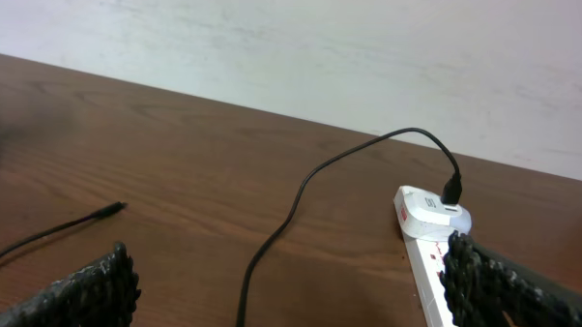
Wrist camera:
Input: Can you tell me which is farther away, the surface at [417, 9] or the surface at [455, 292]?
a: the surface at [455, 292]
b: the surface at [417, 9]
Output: b: the surface at [417, 9]
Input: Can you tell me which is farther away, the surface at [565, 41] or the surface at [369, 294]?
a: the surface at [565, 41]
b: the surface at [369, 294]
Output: a: the surface at [565, 41]
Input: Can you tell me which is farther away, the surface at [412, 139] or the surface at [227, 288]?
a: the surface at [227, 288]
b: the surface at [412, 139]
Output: b: the surface at [412, 139]
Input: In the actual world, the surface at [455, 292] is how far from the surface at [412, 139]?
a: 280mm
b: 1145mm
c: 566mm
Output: c: 566mm
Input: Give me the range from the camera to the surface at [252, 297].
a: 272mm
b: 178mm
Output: a: 272mm
